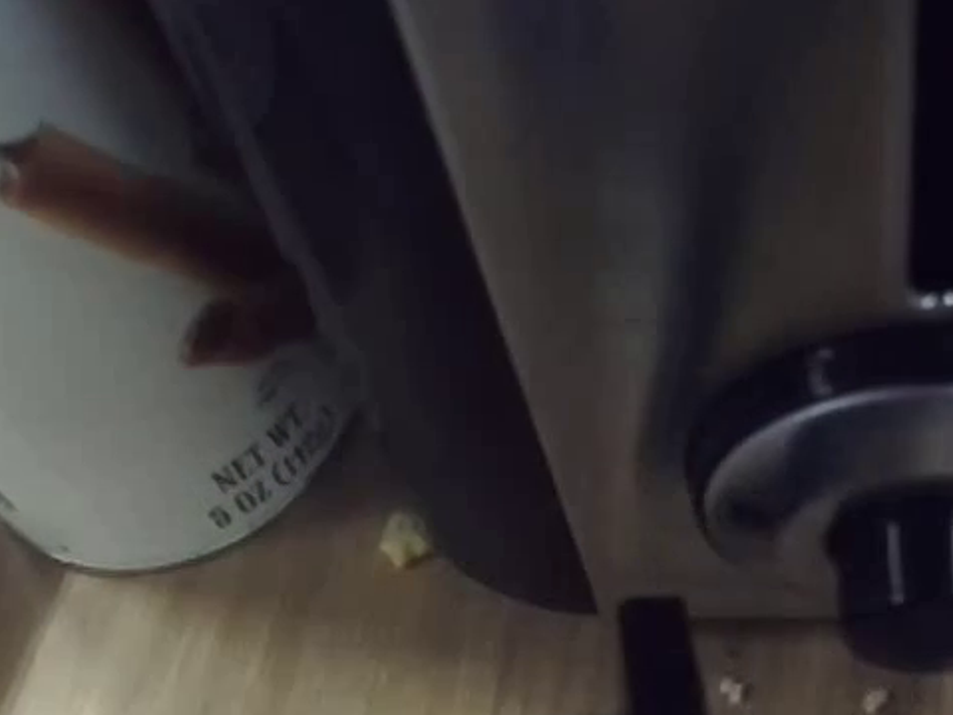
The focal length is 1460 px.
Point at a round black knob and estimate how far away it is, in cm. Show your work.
Pixel: (952, 562)
Endpoints: (949, 492), (949, 670)
Apparent size = 670 − 492 = 178 px
Actual size ≈ 1.9 cm
Distance from the camera = focal length × actual size ÷ apparent size = 1460 × 1.9 ÷ 178 = 15.6 cm
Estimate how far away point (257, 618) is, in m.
0.22
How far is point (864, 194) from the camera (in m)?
0.12
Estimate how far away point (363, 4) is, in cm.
11.1
